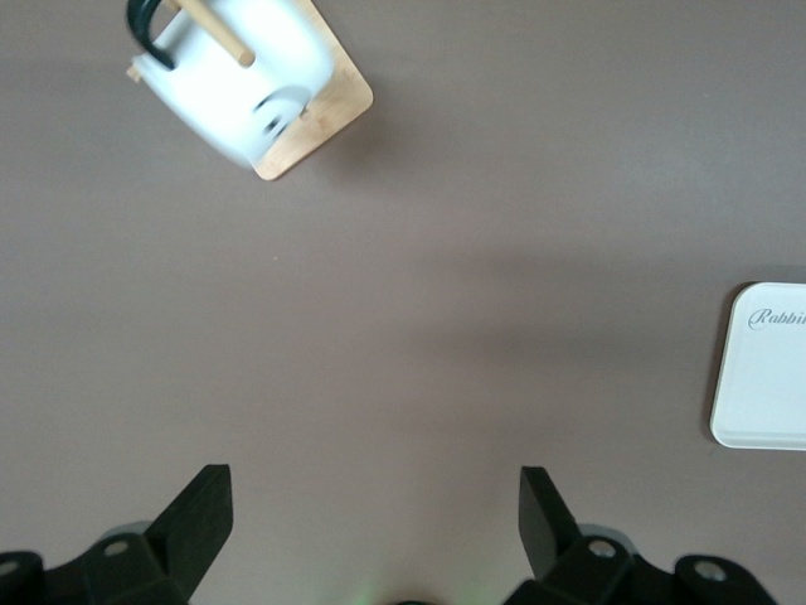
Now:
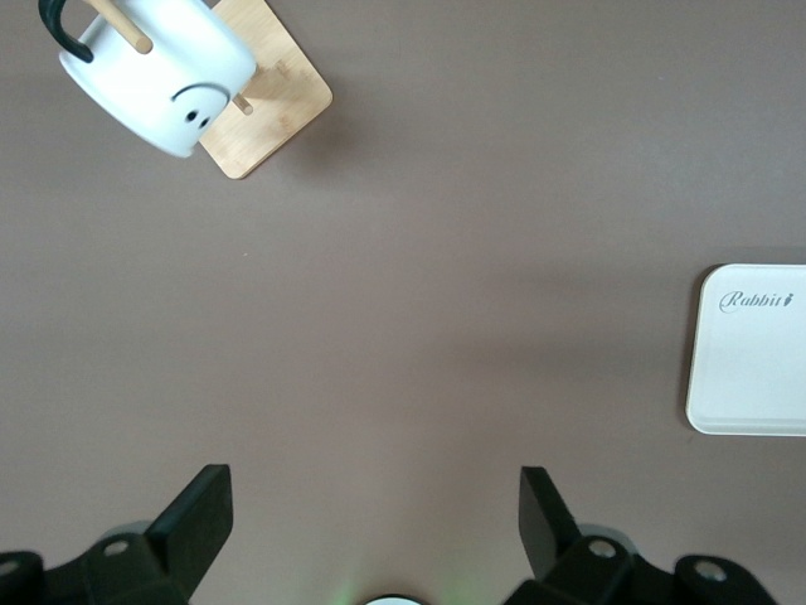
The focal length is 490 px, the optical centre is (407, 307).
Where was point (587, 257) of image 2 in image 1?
[622, 271]
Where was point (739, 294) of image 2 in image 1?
[768, 311]
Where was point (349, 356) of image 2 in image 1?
[379, 364]
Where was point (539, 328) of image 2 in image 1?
[571, 340]
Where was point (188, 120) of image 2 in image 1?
[267, 130]
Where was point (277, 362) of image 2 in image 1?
[304, 368]
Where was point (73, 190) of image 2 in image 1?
[94, 186]
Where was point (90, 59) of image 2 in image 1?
[173, 66]
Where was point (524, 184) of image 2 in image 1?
[564, 196]
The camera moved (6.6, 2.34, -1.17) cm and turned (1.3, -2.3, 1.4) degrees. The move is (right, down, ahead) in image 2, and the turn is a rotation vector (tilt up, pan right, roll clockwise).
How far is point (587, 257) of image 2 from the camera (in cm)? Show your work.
Match in image 1: (622, 271)
Lens distortion: small
With the camera's turn undone = (622, 271) rotated by (-1.3, 2.3, -1.4) degrees = (645, 276)
Shift in x = 645 - 587 = 58 px
Pixels from centre = 645 - 407 = 238 px
Depth = (focal length * move right - pixels from centre * move ahead) / shift = (490 * 6.6 - 238 * (-1.17)) / 58 = (3234 - (-278.46)) / 58 = 3512.46 / 58 = 60.6 cm
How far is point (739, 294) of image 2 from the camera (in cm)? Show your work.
Match in image 1: (768, 311)
Lens distortion: small
With the camera's turn undone = (768, 311) rotated by (-1.3, 2.3, -1.4) degrees = (800, 313)
Shift in x = 800 - 739 = 61 px
Pixels from centre = 800 - 407 = 393 px
Depth = (focal length * move right - pixels from centre * move ahead) / shift = (490 * 6.6 - 393 * (-1.17)) / 61 = (3234 - (-459.81)) / 61 = 3693.81 / 61 = 60.6 cm
